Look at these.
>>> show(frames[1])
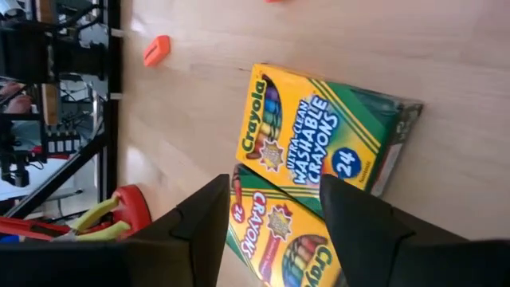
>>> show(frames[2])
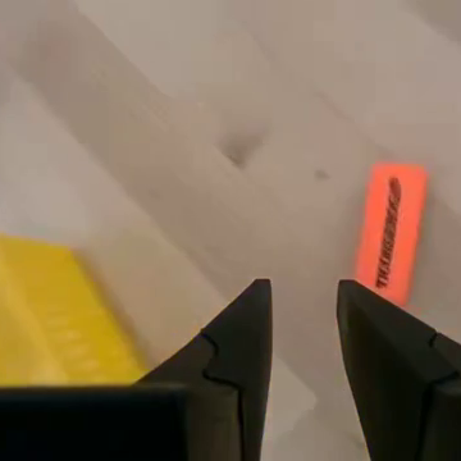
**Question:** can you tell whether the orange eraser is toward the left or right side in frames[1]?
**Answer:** left

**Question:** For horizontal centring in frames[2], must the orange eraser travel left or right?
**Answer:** left

